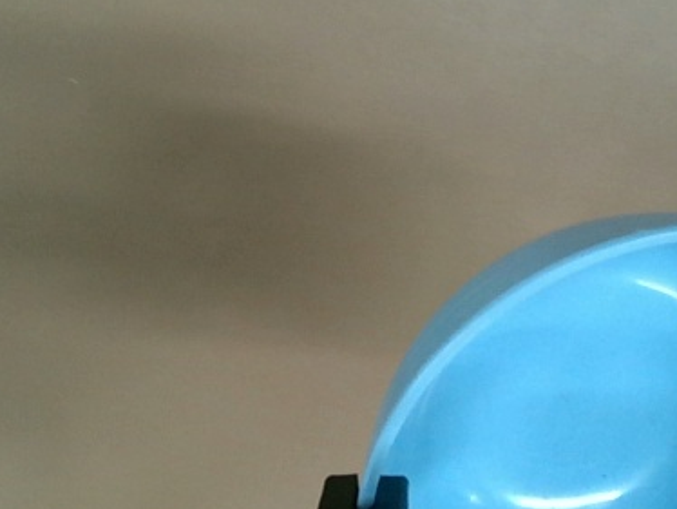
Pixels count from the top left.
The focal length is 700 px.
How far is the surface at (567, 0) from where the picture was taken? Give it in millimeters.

392 millimeters.

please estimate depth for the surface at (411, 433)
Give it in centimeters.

18.5 centimeters.

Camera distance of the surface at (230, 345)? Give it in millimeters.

472 millimeters.

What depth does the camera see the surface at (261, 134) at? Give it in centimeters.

41.8 centimeters.

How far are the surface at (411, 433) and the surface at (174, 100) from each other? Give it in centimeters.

28.5 centimeters.

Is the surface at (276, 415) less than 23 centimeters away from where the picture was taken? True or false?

False.

